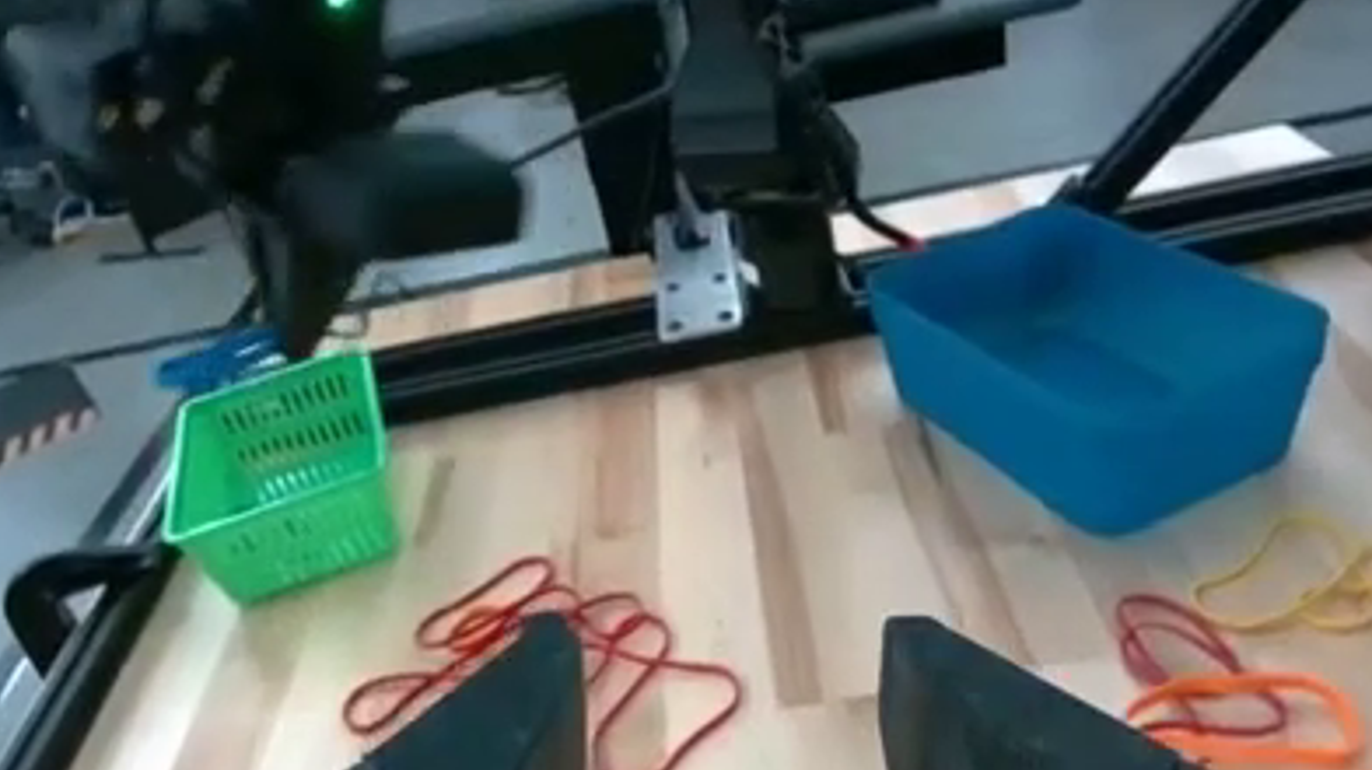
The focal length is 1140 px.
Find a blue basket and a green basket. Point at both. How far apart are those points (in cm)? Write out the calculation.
Blue basket: pixel (1107, 362), depth ≈ 58.1 cm
Green basket: pixel (278, 512), depth ≈ 54.5 cm
Gap across the image ≈ 42.1 cm
Depth gap = 58.1 − 54.5 = 3.6 cm
Distance = √(gap across the image² + depth gap²) = √(42.1² + 3.6²) = 42.3 cm
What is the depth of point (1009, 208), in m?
0.748
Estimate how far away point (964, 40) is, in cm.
95.0
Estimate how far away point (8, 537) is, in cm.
241.7
